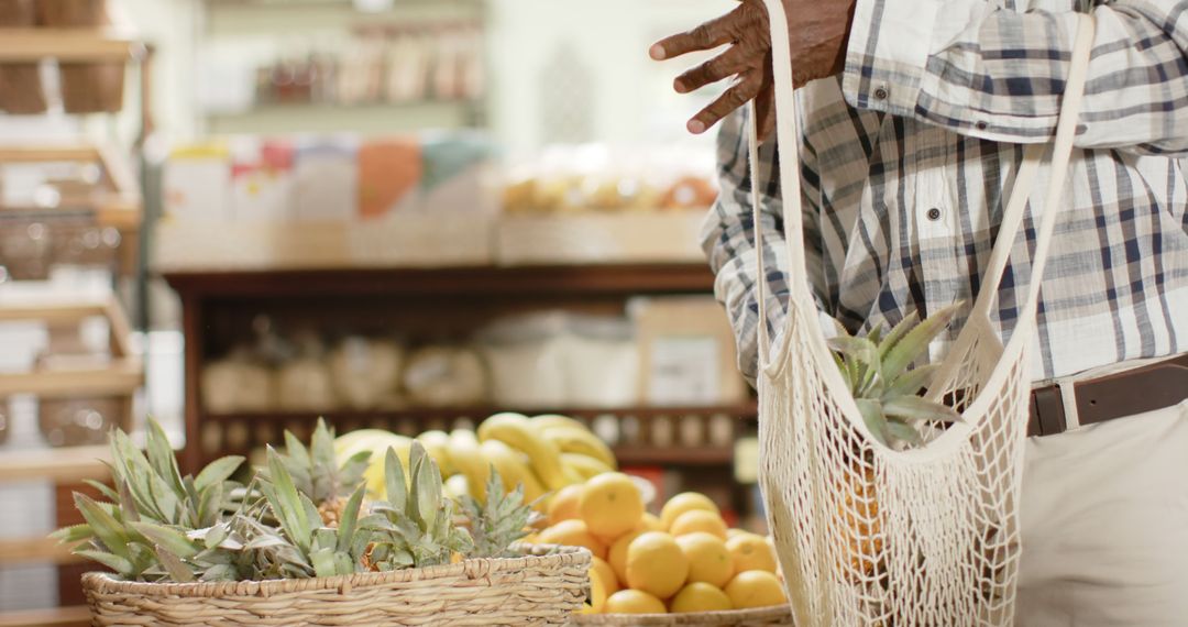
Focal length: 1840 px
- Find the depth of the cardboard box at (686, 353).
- 392 cm
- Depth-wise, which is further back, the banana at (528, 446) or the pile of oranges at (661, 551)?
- the banana
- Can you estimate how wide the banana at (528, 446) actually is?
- 3 cm
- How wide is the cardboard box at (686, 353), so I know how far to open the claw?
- 23 cm
